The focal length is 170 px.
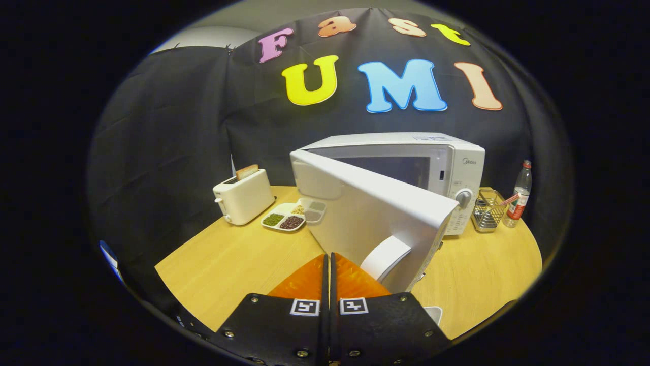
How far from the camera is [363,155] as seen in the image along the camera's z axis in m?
0.294

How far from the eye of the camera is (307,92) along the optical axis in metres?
0.657

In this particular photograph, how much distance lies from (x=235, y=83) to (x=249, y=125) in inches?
14.49

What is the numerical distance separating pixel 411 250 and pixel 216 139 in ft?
3.370

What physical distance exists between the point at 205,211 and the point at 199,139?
45.0cm

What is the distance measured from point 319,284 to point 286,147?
799mm

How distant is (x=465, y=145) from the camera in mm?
211

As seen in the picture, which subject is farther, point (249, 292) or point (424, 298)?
point (249, 292)

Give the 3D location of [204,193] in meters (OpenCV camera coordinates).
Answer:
(-0.674, 0.027, 0.713)

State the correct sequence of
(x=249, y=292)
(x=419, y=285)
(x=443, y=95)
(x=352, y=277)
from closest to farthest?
(x=352, y=277) < (x=419, y=285) < (x=249, y=292) < (x=443, y=95)

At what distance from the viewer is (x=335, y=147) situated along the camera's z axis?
12.06 inches

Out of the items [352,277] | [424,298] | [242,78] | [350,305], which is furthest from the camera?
[242,78]

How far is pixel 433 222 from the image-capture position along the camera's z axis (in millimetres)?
88

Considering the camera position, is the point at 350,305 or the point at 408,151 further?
the point at 408,151

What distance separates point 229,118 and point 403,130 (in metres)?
0.945

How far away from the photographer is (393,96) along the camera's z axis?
0.552 m

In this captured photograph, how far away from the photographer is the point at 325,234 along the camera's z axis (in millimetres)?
289

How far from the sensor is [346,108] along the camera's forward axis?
2.123ft

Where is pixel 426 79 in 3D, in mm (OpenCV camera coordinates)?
(401, -525, 445)

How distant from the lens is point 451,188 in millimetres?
253

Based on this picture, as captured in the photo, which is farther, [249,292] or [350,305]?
[249,292]

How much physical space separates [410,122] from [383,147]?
1.464ft

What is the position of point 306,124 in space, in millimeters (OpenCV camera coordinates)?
(-111, -353, 725)
